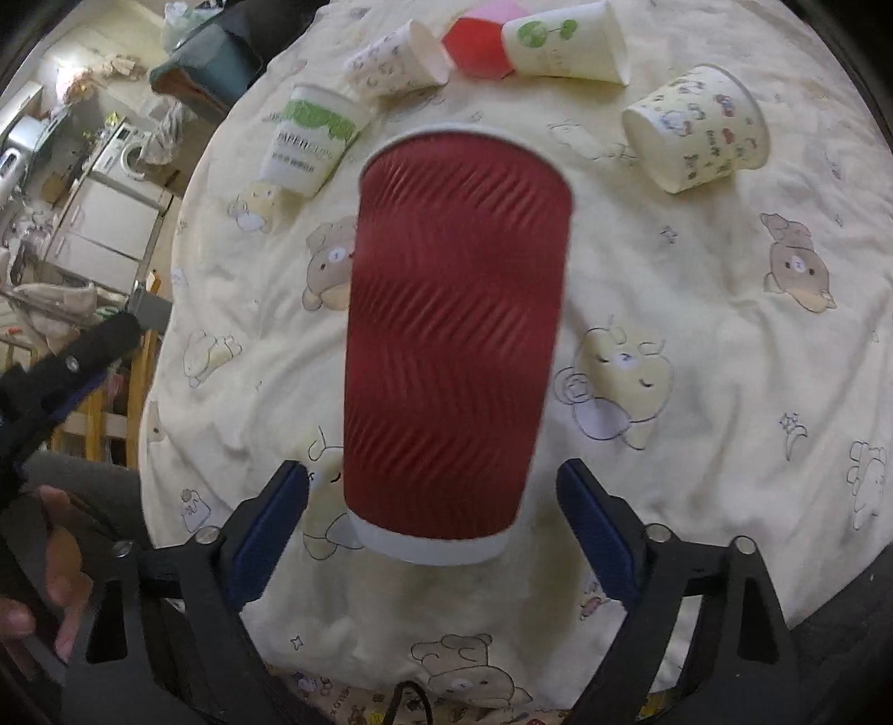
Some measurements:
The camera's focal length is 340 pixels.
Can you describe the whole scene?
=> A dark gripper is open over a pale cloth printed with cartoon animals, with a large ridged dark red cup lying in front of it. Several smaller paper cups with printed designs lie farther back on the cloth. A cluttered room with a white washing machine can be seen at the left, along with part of a person's hand.
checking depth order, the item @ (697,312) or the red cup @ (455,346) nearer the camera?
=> The red cup.
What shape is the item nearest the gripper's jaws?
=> It is a tall, round tube that tapers to be narrower at one end.
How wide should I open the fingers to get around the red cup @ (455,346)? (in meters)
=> ~0.063 m.
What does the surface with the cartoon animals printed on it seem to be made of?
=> Soft fabric
